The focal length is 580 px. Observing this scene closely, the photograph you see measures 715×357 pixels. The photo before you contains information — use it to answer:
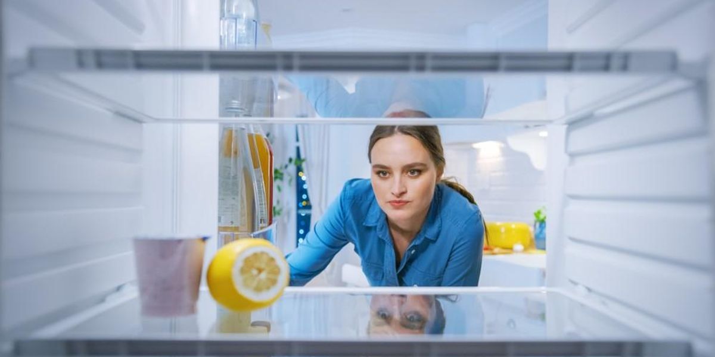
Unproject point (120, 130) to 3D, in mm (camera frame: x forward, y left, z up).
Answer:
(869, 354, 72)

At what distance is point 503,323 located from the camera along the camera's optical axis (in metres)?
0.77

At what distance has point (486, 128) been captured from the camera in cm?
346

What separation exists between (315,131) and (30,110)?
3751 mm

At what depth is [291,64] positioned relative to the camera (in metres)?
0.58

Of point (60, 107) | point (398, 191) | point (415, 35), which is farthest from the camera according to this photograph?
point (415, 35)

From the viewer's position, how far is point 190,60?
1.89 feet

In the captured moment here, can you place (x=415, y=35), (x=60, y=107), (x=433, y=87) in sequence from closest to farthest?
(x=60, y=107) → (x=433, y=87) → (x=415, y=35)

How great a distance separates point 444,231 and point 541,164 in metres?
1.88

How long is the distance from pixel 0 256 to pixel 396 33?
3931mm

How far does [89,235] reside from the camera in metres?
0.77

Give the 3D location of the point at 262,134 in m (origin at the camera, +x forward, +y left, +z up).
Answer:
(1.22, 0.20, 0.09)

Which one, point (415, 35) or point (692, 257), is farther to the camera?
point (415, 35)

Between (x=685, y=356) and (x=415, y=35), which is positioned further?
(x=415, y=35)

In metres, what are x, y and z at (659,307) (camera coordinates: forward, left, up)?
(0.66, -0.34, -0.15)

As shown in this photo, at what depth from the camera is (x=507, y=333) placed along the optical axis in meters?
0.71

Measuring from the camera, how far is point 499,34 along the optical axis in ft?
12.6

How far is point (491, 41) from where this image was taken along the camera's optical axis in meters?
3.88

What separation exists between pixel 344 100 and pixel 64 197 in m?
0.61

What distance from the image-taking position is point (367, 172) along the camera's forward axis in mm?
4266

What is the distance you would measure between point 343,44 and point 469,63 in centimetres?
377

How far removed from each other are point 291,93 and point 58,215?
12.7 ft
